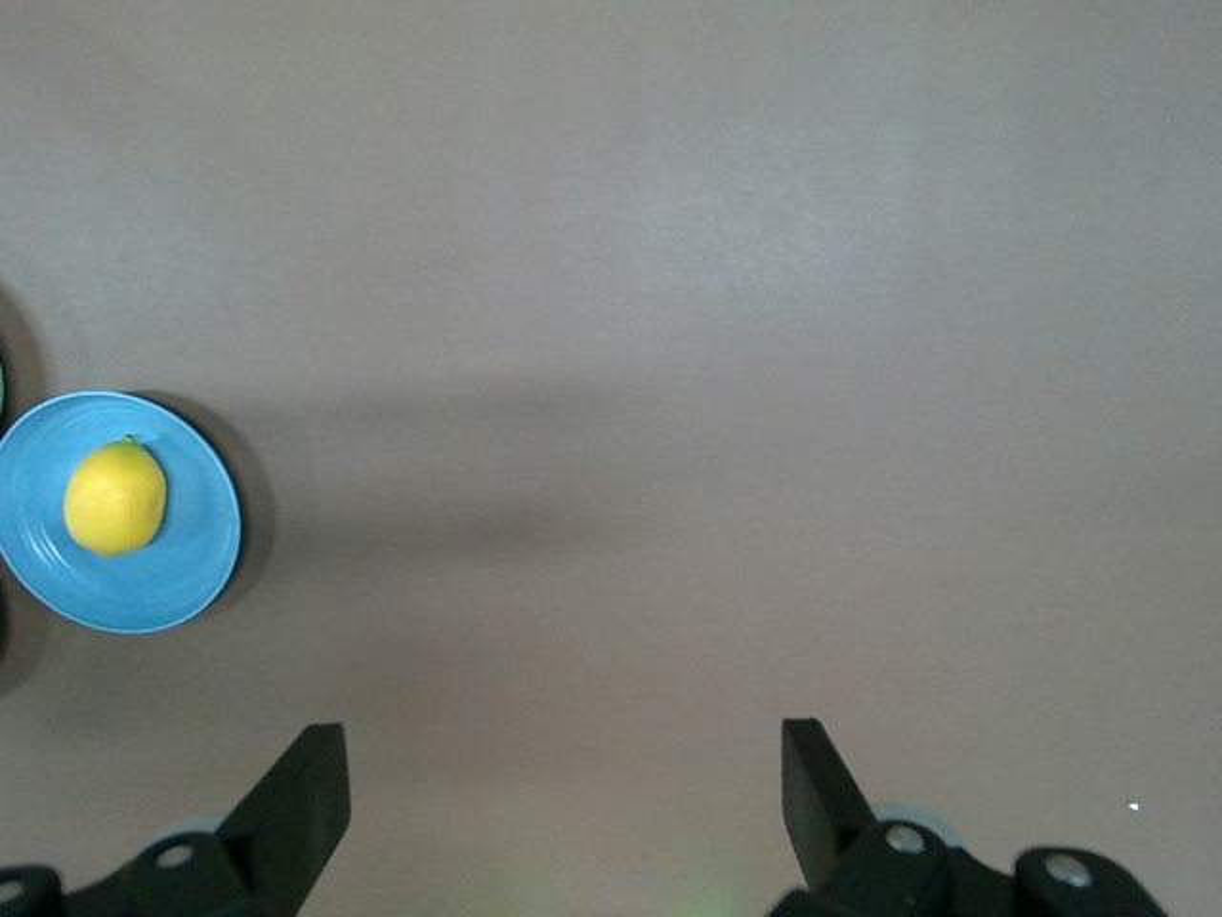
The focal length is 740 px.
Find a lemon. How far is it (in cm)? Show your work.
Position in the image: (113, 499)
Edges: (80, 464), (151, 535)
Size in the image = √((151 − 80)² + (535 − 464)²) = 100 px
Physical size ≈ 7.1 cm
Distance from the camera = focal length × physical size ÷ size in the image = 740 × 7.1 ÷ 100 = 52.5 cm
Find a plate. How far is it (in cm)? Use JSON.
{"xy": [195, 560], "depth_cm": 59.5}
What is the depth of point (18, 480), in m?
0.574
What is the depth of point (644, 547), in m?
0.600
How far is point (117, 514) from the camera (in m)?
0.538
